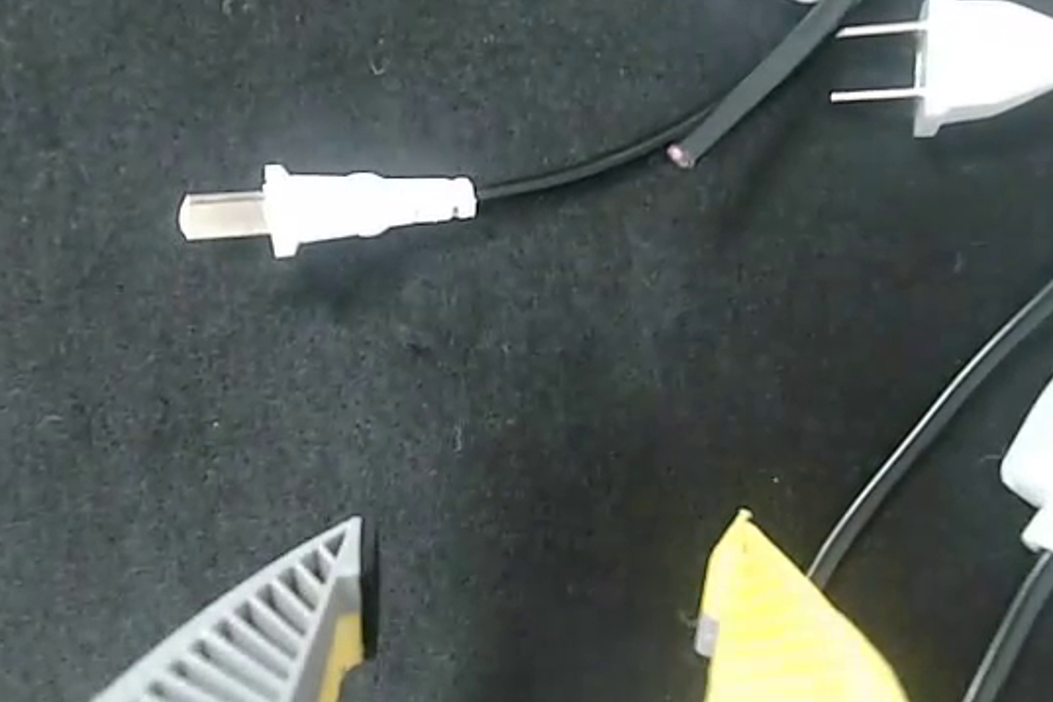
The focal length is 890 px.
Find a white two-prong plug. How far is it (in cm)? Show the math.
Position in the image: (330, 204)
Edge pixels: (183, 205), (444, 222)
Span in the image = √((444 − 183)² + (222 − 205)²) = 262 px
Actual span ≈ 4.9 cm
Distance from the camera = focal length × actual span / span in the image = 890 × 4.9 / 262 = 16.6 cm
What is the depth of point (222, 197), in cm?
16.9
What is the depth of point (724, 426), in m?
0.17
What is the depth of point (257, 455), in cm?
17.0
